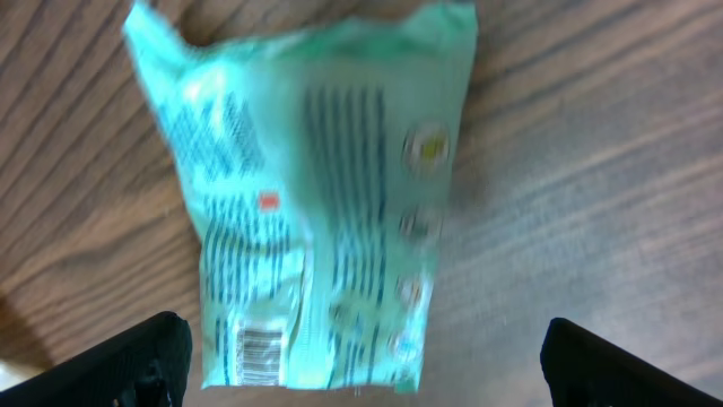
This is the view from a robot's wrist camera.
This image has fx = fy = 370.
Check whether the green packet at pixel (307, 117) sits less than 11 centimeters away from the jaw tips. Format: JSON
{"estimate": true}
